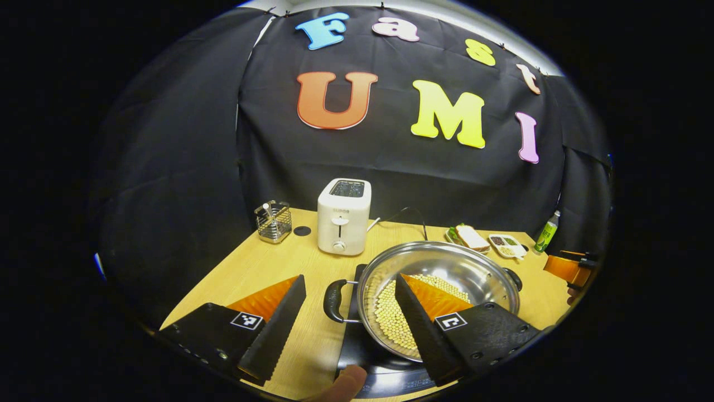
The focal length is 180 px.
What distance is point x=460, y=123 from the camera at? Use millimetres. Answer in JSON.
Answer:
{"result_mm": 569}
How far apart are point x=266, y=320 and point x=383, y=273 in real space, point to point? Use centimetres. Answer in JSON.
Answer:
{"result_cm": 21.6}
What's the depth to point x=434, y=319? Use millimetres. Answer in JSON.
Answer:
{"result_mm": 74}
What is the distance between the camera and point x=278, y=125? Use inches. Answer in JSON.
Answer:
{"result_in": 23.3}
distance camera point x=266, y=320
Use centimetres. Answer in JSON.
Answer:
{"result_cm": 7.1}
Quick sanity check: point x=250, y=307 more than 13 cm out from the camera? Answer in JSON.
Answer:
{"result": false}
